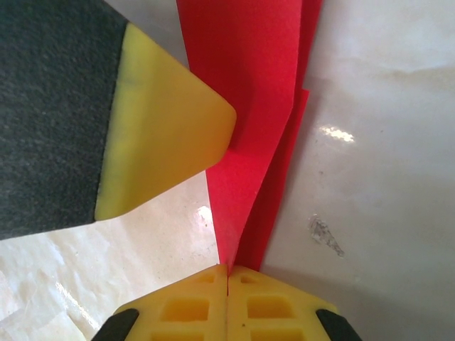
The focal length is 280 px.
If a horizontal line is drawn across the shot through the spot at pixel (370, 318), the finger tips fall above it.
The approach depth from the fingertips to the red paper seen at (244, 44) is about 2.2 cm.
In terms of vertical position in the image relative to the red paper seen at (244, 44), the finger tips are further down.
